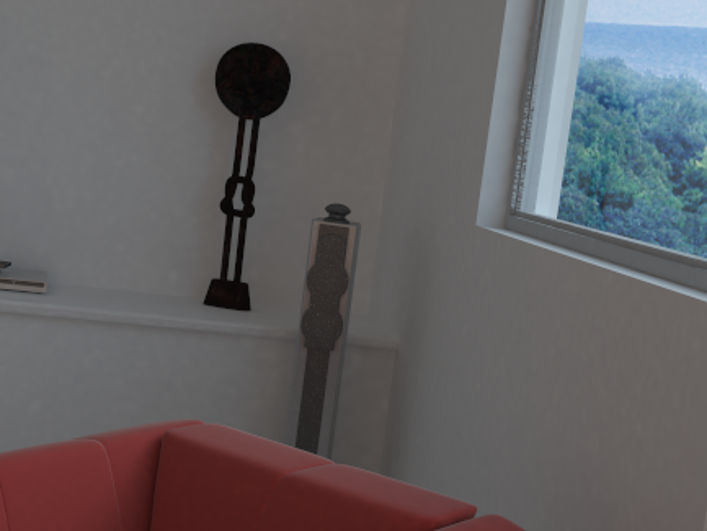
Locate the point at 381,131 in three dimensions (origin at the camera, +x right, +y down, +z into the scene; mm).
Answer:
(124, -597, 6475)

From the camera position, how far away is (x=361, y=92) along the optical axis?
644cm

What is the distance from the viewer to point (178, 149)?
6.31 m

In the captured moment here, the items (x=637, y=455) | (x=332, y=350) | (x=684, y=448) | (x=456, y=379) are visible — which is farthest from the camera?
(x=332, y=350)

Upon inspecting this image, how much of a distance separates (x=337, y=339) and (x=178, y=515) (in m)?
2.39

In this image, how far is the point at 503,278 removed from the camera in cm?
469

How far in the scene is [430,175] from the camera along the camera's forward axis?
5.74 meters

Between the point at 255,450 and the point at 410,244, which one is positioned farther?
the point at 410,244

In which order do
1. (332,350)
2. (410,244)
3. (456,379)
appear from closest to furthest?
1. (456,379)
2. (332,350)
3. (410,244)

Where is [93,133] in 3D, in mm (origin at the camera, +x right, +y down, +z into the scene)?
(-1118, -569, 6230)

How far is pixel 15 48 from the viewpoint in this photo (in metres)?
6.12

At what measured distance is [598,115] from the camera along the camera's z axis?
4376mm

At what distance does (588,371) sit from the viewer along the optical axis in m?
3.89

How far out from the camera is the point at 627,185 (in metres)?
4.09

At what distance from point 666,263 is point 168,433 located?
1.34 m

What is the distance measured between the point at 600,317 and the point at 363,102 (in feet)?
9.19

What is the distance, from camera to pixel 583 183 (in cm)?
443

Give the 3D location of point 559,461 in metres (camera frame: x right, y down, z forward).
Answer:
(0.57, 0.55, 4.03)

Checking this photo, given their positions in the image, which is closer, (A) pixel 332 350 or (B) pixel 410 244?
(A) pixel 332 350

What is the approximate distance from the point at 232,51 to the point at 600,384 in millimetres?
2861

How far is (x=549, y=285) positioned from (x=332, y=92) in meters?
2.40

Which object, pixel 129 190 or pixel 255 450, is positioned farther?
pixel 129 190

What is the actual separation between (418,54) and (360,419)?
155 centimetres
